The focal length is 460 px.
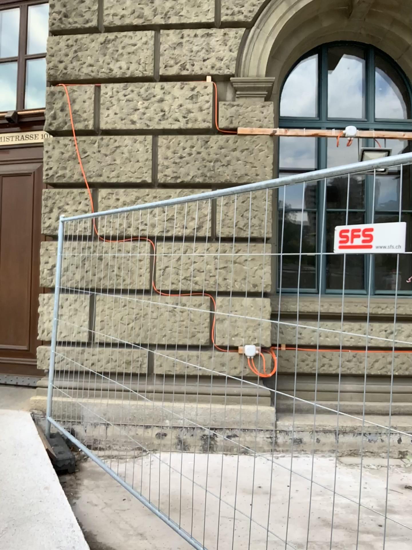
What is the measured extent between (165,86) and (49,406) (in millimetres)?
3263

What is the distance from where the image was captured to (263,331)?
427 cm

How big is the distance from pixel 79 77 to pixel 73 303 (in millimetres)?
2200

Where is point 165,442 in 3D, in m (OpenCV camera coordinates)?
(-0.38, 1.52, 4.13)

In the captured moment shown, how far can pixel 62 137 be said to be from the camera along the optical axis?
176 inches

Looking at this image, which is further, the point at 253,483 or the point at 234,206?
the point at 234,206

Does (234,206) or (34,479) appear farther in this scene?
(234,206)

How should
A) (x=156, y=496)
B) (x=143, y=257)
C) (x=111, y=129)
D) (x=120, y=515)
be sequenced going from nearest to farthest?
(x=120, y=515), (x=156, y=496), (x=143, y=257), (x=111, y=129)

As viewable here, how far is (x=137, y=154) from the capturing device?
173 inches

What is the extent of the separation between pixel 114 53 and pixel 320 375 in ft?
12.2

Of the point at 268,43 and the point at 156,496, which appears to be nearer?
the point at 156,496

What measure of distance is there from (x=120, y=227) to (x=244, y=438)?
87.6 inches

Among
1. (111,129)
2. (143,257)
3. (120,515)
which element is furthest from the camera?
(111,129)

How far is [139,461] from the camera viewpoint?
3906 millimetres

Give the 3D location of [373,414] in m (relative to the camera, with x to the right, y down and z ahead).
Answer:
(1.55, 1.31, 4.28)

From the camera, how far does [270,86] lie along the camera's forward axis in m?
4.31

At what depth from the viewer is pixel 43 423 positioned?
428cm

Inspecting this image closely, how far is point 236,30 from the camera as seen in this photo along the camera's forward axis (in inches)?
172

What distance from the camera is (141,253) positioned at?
13.5 ft

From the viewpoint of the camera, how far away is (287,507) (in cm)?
313

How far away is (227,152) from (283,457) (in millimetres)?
2807

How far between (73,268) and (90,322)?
0.53 m

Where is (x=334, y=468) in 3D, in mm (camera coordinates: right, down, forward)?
(1055, 1607, 3787)
